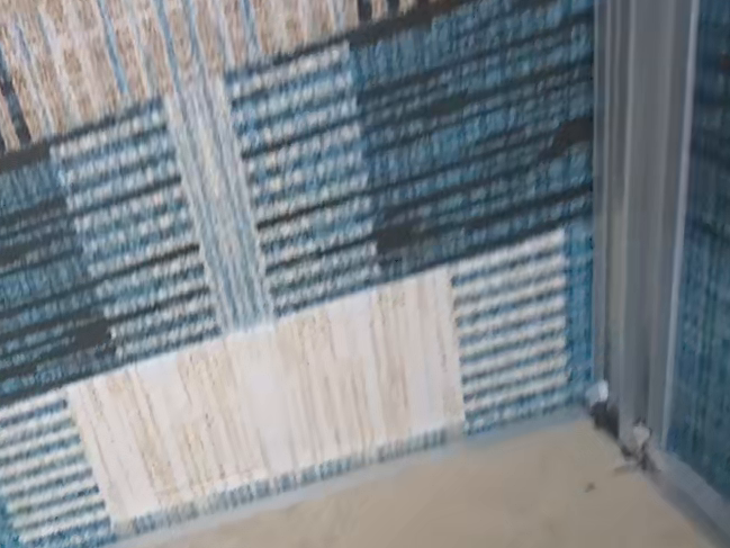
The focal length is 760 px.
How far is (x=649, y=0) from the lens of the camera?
1.532 ft

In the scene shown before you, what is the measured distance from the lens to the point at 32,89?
1.321 ft

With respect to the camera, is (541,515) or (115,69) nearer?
(115,69)

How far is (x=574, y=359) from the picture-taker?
569mm

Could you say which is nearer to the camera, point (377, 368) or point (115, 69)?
point (115, 69)

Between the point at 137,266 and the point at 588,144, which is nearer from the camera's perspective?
the point at 137,266

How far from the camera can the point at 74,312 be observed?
0.45m

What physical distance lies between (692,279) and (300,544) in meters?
0.26

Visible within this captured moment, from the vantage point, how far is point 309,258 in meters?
0.49

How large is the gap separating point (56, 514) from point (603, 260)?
39.0 cm

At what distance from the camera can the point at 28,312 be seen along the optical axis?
44.1 centimetres

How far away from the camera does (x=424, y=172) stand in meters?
0.49

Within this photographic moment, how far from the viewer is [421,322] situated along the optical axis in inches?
20.75

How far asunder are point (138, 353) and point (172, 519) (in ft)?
0.41

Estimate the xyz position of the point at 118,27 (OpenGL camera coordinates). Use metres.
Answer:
(-0.132, 0.123, -0.410)

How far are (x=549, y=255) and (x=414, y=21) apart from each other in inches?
6.43

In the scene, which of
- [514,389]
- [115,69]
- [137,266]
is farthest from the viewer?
[514,389]

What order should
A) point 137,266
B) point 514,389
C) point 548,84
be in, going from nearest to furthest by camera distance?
point 137,266 < point 548,84 < point 514,389

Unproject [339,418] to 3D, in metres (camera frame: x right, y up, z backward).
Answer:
(-0.019, -0.092, -0.532)

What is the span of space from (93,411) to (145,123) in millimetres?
177

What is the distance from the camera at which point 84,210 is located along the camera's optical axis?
433 mm

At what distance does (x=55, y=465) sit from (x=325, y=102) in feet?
0.91

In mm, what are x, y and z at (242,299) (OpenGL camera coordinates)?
(-78, -15, -484)
